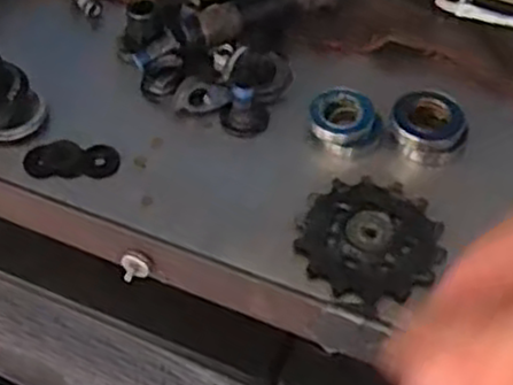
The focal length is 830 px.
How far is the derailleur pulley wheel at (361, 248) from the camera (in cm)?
32.0
